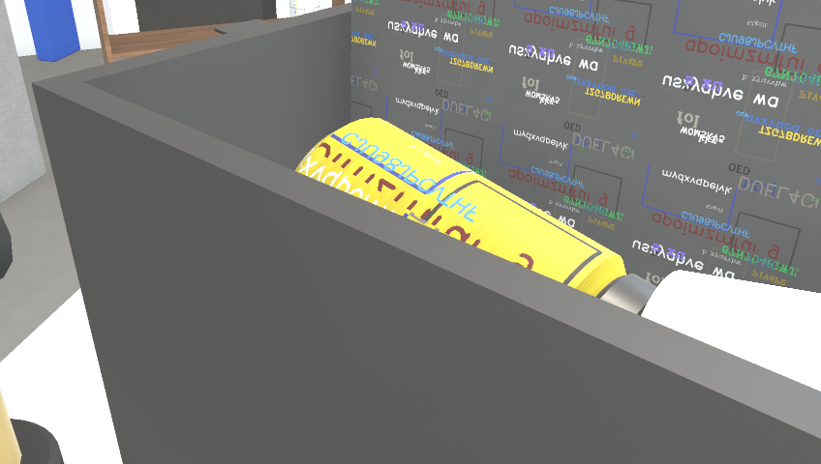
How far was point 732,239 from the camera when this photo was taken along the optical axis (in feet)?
0.90

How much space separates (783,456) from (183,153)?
174 millimetres

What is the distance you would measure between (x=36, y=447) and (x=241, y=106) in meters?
0.19

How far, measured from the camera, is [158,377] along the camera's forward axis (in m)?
0.30

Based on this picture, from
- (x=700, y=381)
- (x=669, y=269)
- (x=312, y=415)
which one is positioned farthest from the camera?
(x=669, y=269)

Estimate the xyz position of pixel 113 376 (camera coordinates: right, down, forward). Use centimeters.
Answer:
(-13.0, 6.3, 33.6)

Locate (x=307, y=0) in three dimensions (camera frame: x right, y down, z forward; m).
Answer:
(-0.285, -0.641, 2.125)

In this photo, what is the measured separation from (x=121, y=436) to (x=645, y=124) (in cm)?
27.0

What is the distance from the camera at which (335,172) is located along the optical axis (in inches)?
10.43

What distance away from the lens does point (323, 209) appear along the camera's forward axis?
19.8 centimetres

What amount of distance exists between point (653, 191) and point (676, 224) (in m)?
0.01

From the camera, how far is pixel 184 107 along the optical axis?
0.32 m

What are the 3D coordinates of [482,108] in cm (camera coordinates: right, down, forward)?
(3.1, -5.2, 32.7)

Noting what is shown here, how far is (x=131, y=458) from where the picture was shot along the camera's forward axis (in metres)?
0.36

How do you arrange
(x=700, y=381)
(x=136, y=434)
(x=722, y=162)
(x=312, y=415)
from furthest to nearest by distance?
(x=136, y=434), (x=722, y=162), (x=312, y=415), (x=700, y=381)

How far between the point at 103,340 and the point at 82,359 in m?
0.18

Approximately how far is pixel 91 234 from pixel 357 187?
11.0 centimetres

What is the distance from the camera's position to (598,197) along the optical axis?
30.4 centimetres

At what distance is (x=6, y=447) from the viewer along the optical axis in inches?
13.71

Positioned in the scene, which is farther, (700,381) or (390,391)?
(390,391)

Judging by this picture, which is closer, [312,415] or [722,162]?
[312,415]

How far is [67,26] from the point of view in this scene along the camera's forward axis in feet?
10.08
